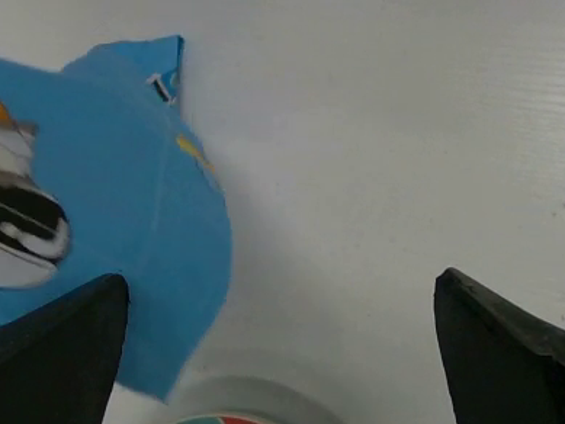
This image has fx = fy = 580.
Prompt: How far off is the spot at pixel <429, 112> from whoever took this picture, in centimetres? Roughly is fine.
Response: 32 centimetres

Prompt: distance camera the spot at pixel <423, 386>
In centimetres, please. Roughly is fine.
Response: 32 centimetres

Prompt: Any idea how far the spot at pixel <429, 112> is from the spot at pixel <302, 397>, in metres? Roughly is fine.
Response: 0.19 metres

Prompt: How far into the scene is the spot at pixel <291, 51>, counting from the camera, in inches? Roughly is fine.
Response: 14 inches

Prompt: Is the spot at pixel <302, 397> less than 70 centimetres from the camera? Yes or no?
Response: yes

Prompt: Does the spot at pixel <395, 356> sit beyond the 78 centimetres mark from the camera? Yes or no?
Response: no

